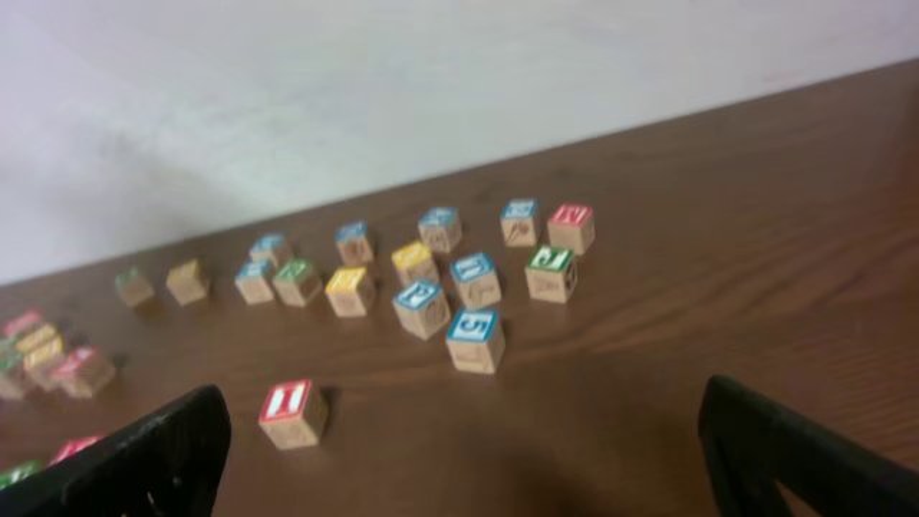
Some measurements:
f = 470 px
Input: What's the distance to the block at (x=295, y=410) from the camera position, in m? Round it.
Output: About 0.29 m
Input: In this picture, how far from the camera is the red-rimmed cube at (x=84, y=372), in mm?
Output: About 395 mm
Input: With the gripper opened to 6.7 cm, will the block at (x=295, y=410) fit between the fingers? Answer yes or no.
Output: Yes
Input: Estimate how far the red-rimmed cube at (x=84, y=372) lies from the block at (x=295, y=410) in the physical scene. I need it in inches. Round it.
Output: About 9 in
